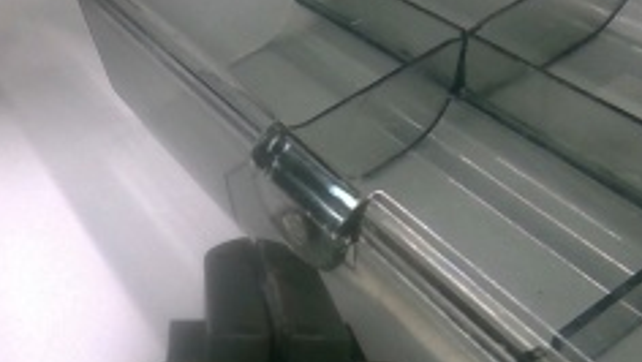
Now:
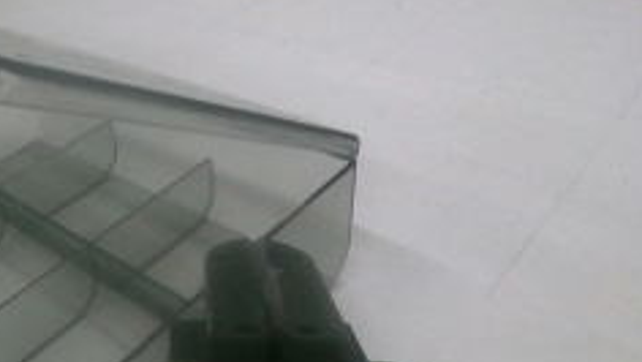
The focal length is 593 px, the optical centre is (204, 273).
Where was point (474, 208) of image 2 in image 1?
out of view
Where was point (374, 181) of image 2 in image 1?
out of view
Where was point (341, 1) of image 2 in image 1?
out of view
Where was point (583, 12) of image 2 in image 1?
out of view
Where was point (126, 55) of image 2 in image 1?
out of view
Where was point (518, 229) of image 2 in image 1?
out of view
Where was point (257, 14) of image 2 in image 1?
out of view
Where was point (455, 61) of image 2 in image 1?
out of view
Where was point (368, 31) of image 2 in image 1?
out of view
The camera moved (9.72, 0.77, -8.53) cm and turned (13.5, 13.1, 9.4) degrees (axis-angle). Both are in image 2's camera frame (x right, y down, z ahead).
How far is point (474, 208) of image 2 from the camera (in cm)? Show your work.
Same point in image 1: out of view, so can't triangulate
Depth ≈ 22.0 cm
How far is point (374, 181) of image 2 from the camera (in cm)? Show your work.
Same point in image 1: out of view, so can't triangulate
Depth ≈ 23.9 cm
